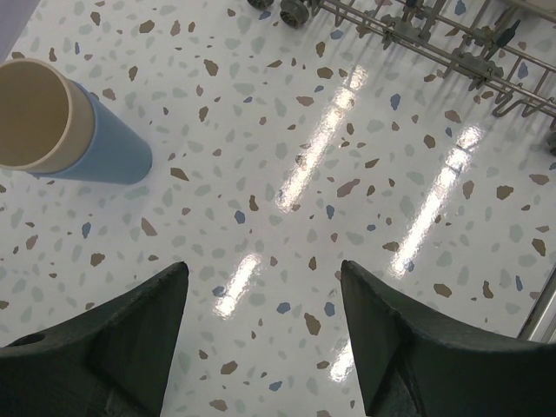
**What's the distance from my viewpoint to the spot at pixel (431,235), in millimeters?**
375 millimetres

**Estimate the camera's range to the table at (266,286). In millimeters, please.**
385 millimetres

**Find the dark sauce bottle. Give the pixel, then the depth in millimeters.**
Not in frame

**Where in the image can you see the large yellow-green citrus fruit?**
No large yellow-green citrus fruit visible

